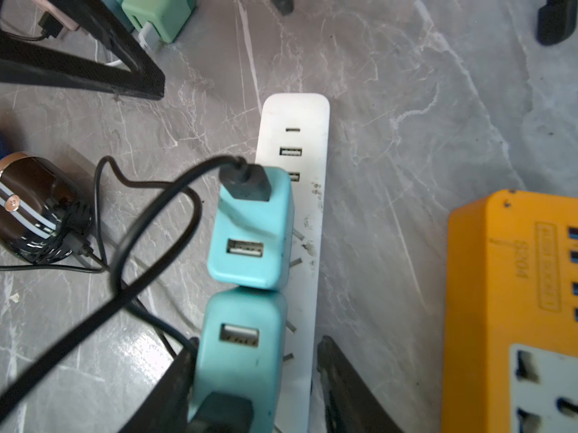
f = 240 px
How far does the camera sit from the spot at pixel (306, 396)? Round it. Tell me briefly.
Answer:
Roughly 4 inches from the viewpoint.
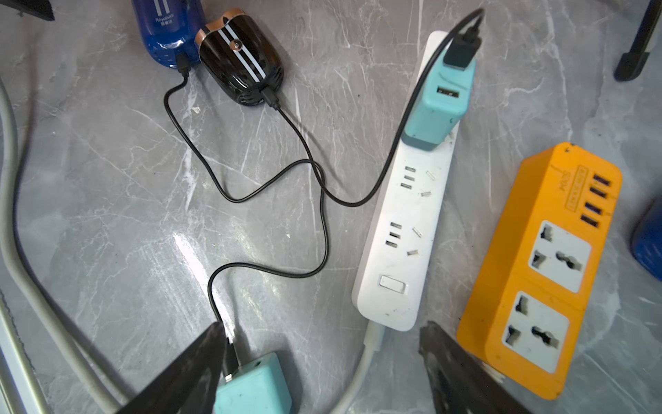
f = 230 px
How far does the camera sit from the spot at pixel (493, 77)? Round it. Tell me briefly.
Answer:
Roughly 9 inches from the viewpoint.
